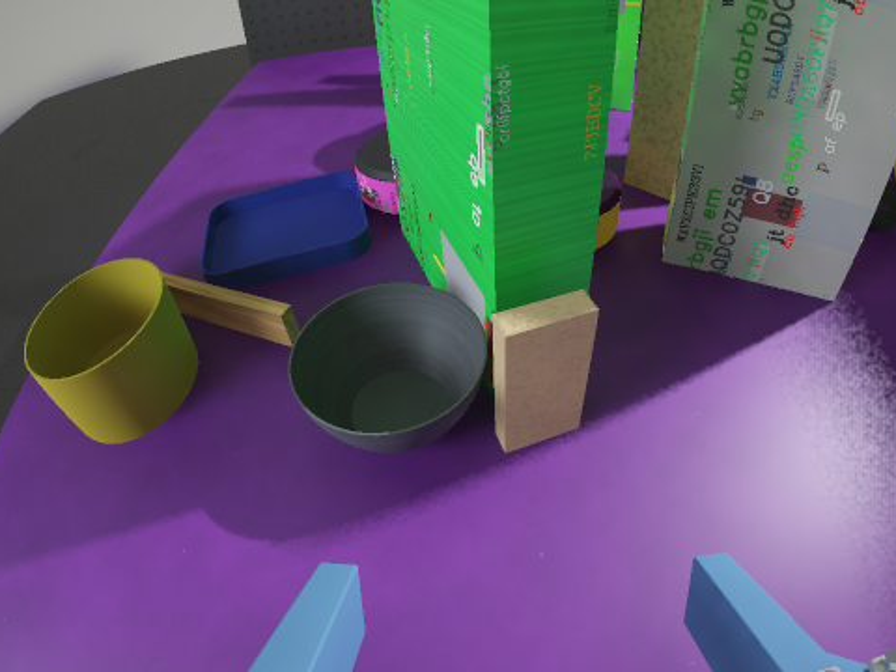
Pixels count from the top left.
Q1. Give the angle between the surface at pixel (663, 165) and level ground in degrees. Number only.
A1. 90

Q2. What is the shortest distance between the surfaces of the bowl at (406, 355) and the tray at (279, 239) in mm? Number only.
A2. 85

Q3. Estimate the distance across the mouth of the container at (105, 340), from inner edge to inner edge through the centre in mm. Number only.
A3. 87

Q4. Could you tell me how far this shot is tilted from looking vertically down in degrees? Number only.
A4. 44

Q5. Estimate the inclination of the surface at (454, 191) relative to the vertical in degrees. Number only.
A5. 0

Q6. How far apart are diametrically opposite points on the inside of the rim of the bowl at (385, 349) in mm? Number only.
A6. 82

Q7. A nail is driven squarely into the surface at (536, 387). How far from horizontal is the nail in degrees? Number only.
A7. 0

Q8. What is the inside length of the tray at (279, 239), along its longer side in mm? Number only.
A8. 110

